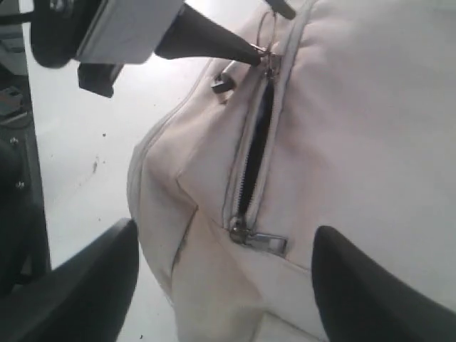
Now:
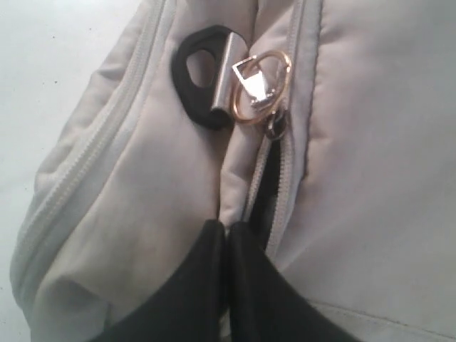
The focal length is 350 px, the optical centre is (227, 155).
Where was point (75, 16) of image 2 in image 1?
[170, 87]
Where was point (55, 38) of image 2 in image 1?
[156, 103]
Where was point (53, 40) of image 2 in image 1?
[155, 104]
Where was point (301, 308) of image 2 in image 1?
on the gripper
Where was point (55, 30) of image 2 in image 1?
[156, 97]
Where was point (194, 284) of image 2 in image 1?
on the gripper
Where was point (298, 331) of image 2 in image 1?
on the gripper
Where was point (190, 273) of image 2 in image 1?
on the gripper
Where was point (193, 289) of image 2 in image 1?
on the gripper
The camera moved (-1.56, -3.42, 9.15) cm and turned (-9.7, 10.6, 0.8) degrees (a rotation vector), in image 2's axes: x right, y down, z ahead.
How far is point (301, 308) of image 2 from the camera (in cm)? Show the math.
Match in image 1: it moves with the camera, so can't triangulate
Depth ≈ 7.1 cm
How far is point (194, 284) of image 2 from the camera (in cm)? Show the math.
Match in image 1: it moves with the camera, so can't triangulate
Depth ≈ 7.8 cm
